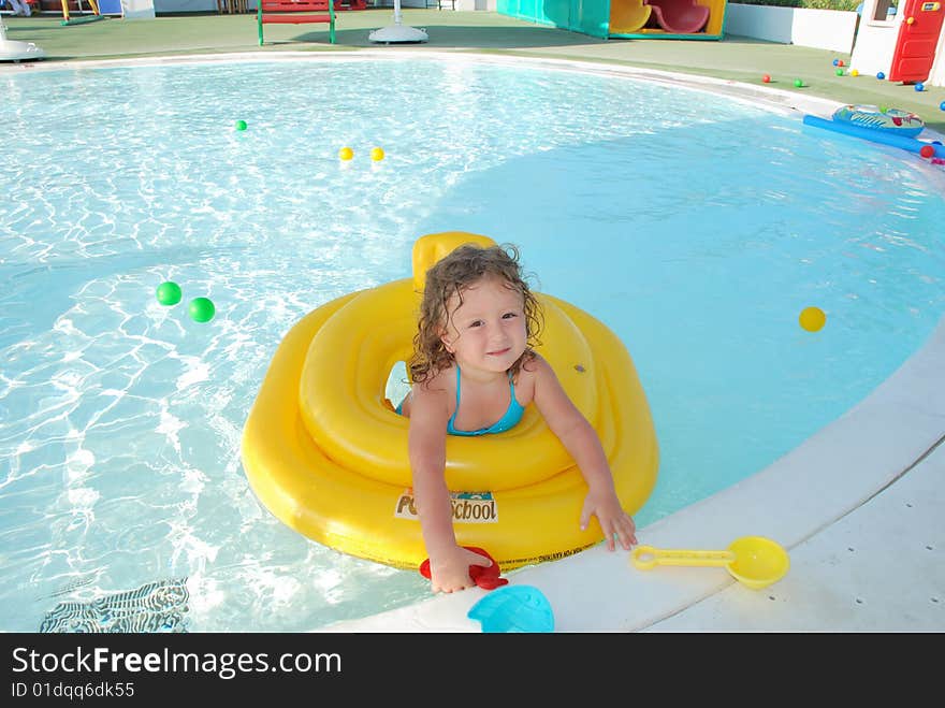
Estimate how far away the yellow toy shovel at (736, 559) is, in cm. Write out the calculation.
Edges: (631, 561), (790, 561)
True size ≈ 33.6 cm
Size in pixels = 790 - 631 = 159 px
Focal length ≈ 750 px
Distance = focal length * true size / size in pixels = 750 * 33.6 / 159 = 158.5 cm
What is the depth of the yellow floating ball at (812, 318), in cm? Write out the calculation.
Edges: (798, 319), (826, 319)
True size ≈ 12.7 cm
Size in pixels = 826 - 798 = 28 px
Distance = focal length * true size / size in pixels = 750 * 12.7 / 28 = 340.2 cm
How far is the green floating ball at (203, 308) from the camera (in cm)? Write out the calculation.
Edges: (188, 310), (215, 310)
True size ≈ 12.3 cm
Size in pixels = 215 - 188 = 27 px
Distance = focal length * true size / size in pixels = 750 * 12.3 / 27 = 341.7 cm
